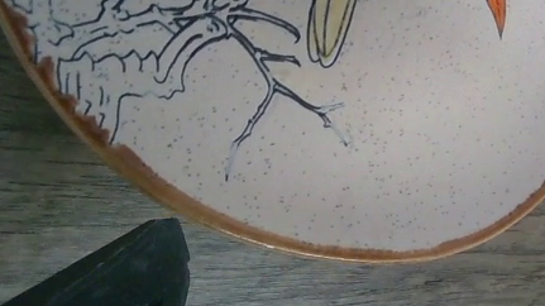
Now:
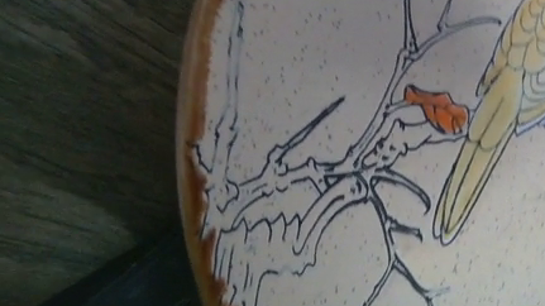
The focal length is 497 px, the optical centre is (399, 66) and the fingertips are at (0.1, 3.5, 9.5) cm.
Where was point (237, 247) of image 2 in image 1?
[83, 73]
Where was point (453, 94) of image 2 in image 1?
out of view
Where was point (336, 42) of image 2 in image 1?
out of view
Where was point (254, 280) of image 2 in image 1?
[112, 99]
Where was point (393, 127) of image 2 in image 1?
out of view
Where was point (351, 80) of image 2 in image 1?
out of view
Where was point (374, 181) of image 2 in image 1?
[232, 19]
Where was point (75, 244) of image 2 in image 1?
out of view
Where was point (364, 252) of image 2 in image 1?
[238, 79]
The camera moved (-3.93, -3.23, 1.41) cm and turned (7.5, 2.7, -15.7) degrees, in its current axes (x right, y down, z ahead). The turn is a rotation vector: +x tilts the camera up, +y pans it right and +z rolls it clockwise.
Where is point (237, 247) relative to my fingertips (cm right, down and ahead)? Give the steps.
Match in image 1: (83, 73)
Lens distortion: small
With the camera's turn undone = (83, 73) rotated by (-7.5, -2.7, 15.7) degrees = (51, 47)
Parallax in y = 47 - 247 = -200 px
Pixels from centre = 47 - 66 = -19 px
Depth = (focal length × move down - pixels from centre × move ahead) / parallax = (497 × (-3.23) - (-19) × 1.41) / (-200) = (-1605.31 - (-26.79)) / (-200) = -1578.52 / (-200) = 7.9 cm
Right of the camera = (x - centre x) × depth / focal length = (237 - 399) × 7.9 / 497 = -2.6 cm
Down from the camera = (y - centre y) × depth / focal length = (247 - 66) × 7.9 / 497 = 2.9 cm
Offset = (right, down, depth) - fingertips = (-2.6, 2.9, 7.9) - (0.1, 3.5, 9.5) = (-2.7, -0.6, -1.6) cm
Between the fingers? maybe
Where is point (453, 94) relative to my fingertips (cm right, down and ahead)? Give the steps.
Match in image 1: out of view, so can't triangulate
Estimated depth ≈ 12.1 cm
Right of the camera = (x - centre x) × depth / focal length = (453 - 399) × 12.1 / 497 = 1.3 cm
Down from the camera = (y - centre y) × depth / focal length = (94 - 66) × 12.1 / 497 = 0.7 cm
Offset = (right, down, depth) - fingertips = (1.3, 0.7, 12.1) - (0.1, 3.5, 9.5) = (1.2, -2.8, 2.6) cm
Between the fingers? no
